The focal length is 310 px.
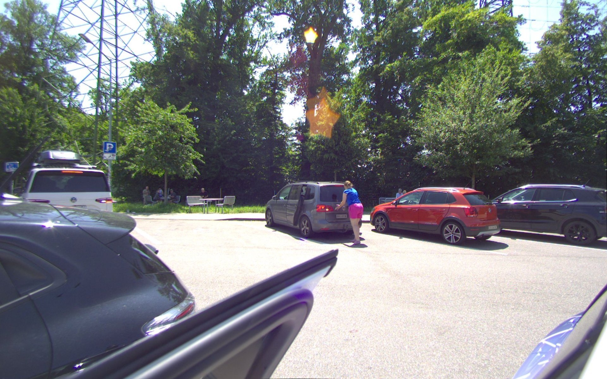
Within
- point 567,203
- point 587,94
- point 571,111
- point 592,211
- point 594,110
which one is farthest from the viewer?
point 587,94

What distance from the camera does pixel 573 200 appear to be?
856 centimetres

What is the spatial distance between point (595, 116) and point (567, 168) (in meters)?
3.33

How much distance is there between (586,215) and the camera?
326 inches

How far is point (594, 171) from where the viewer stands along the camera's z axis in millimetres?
19685

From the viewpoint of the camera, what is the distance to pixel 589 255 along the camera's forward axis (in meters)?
6.82

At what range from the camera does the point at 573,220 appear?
8.64 meters

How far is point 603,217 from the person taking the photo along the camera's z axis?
8.08 m

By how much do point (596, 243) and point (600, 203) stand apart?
106 cm

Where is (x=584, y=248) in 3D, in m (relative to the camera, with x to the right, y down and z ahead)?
(6.93, 1.47, 7.63)

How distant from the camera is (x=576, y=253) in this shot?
7101 mm

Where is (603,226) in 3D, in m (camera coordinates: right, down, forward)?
(7.77, 1.00, 8.02)

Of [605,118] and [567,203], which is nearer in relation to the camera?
[567,203]

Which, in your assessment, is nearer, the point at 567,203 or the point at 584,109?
the point at 567,203

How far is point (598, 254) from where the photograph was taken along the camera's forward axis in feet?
23.0

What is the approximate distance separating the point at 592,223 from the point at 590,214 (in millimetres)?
236

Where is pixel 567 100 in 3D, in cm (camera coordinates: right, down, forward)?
(1759, -539, 2062)

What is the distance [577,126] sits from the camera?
1998 cm

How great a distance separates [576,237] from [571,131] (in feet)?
48.1

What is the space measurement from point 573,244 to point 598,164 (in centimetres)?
1624

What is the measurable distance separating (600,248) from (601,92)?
22136mm

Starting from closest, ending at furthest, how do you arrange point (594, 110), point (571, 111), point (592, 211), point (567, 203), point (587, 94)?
1. point (592, 211)
2. point (567, 203)
3. point (594, 110)
4. point (571, 111)
5. point (587, 94)

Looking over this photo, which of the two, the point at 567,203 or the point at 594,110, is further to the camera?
the point at 594,110
